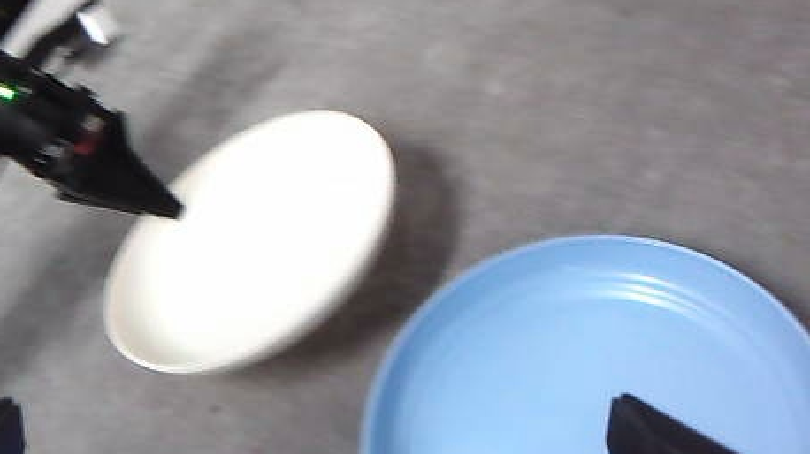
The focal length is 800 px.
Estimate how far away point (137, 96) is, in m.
0.69
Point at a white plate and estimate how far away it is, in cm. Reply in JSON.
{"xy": [213, 287], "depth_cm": 50.5}
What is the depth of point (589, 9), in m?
0.52
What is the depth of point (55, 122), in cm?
46.6
